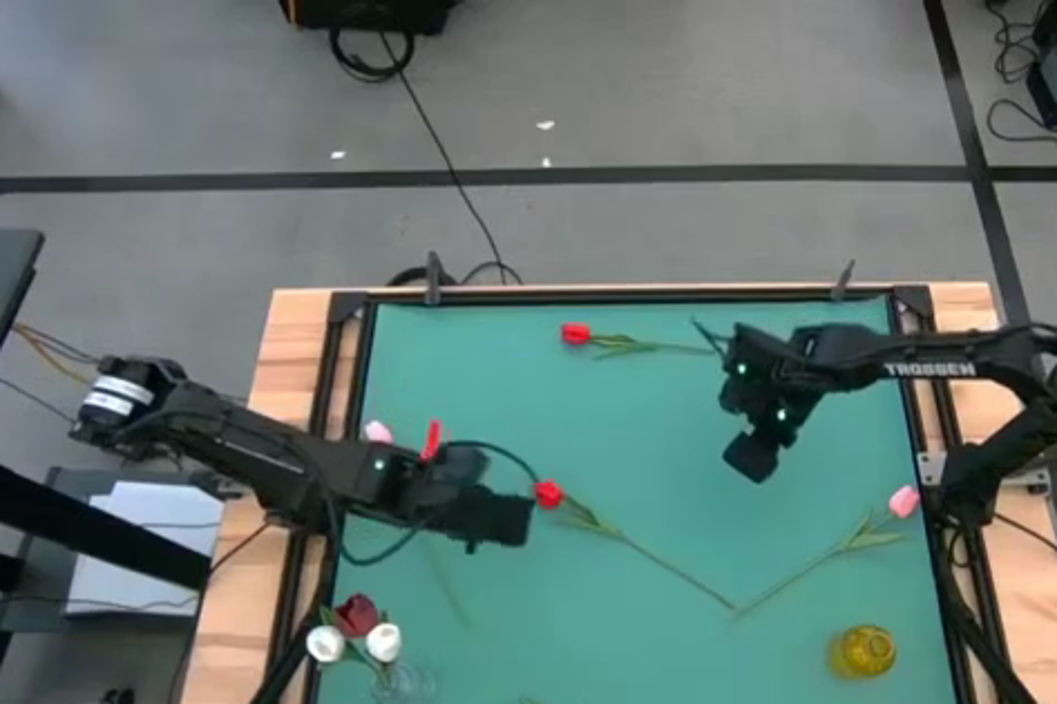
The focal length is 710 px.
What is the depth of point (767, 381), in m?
0.873
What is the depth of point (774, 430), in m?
0.919
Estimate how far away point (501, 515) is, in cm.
85.5
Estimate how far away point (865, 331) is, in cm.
79.1
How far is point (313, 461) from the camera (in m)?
0.723
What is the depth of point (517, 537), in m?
0.850
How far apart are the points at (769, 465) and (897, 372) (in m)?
0.201
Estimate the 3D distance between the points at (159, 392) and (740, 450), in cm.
64.3
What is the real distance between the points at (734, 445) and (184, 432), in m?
0.597
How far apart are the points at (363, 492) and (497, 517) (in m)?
0.177
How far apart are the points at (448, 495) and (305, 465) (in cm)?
14.4
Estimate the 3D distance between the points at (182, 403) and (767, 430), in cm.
65.6
